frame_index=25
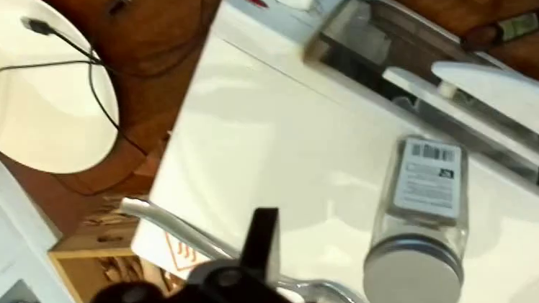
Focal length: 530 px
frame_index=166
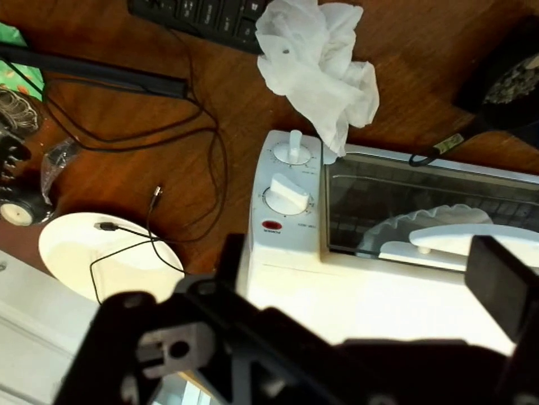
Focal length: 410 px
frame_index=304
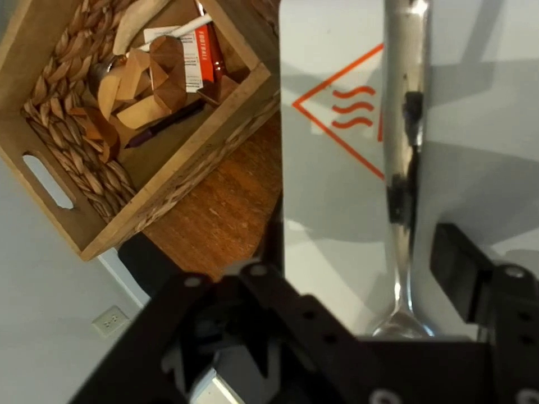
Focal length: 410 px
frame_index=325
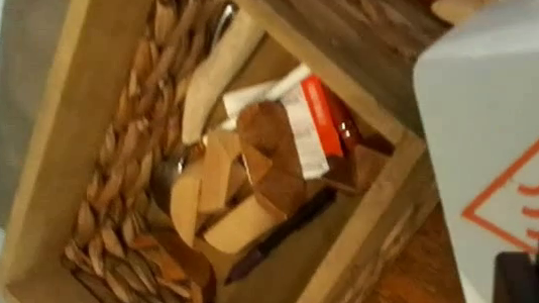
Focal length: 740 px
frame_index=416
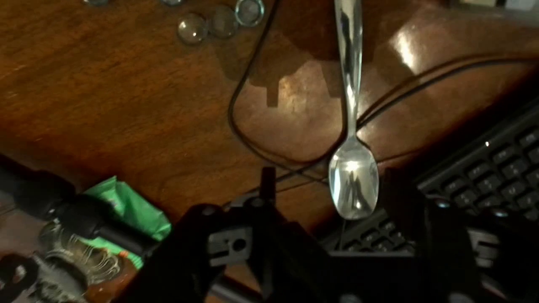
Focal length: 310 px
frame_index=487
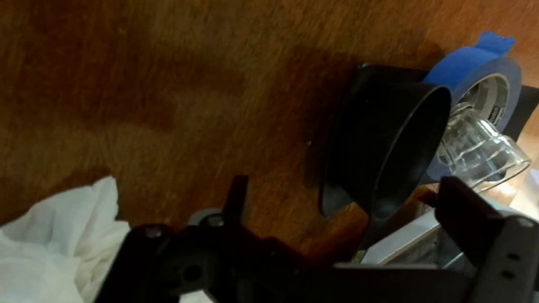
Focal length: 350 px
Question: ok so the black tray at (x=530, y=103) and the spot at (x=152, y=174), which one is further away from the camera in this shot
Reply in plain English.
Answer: I think the black tray at (x=530, y=103).

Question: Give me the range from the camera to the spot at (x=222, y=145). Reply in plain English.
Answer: That's 20.9 cm.

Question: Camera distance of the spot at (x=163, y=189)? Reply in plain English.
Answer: That's 20.0 cm.

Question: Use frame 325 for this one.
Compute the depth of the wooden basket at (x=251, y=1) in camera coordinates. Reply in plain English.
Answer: It's roughly 32.3 cm from the lens.

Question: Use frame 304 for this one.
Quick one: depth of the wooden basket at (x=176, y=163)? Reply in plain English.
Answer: 32.9 cm or so.

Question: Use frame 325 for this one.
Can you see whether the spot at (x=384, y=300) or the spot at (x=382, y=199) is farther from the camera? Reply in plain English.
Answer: The spot at (x=384, y=300) lies farther out.

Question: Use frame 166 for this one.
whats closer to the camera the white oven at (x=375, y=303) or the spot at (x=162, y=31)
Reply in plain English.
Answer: That's the white oven at (x=375, y=303).

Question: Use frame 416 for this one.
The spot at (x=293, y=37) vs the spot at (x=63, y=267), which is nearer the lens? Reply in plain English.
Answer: That would be the spot at (x=293, y=37).

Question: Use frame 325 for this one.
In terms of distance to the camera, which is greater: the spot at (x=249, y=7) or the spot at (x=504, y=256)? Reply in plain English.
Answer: The spot at (x=249, y=7) is farther.

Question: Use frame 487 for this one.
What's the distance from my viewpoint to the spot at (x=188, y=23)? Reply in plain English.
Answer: Around 17.0 cm.

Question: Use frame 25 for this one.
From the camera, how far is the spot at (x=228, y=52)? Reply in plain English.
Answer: Approximately 31.4 cm.

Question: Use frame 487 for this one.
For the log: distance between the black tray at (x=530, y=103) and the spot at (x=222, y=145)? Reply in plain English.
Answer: Around 29.8 cm, point to point.

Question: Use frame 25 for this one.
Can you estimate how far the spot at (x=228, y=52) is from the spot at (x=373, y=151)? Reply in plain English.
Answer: Just about 10.4 cm.

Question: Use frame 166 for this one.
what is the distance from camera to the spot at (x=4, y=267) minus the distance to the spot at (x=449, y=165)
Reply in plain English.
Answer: Looks like 118.0 cm.

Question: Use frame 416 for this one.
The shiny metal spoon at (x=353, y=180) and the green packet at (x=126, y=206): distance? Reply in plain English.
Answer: approx 18.8 cm

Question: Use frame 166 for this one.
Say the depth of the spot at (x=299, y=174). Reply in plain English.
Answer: Looks like 40.3 cm.

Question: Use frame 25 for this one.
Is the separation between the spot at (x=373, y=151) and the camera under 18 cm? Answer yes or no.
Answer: no

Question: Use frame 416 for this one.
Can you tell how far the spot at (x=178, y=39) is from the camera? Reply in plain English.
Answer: 20.6 cm.

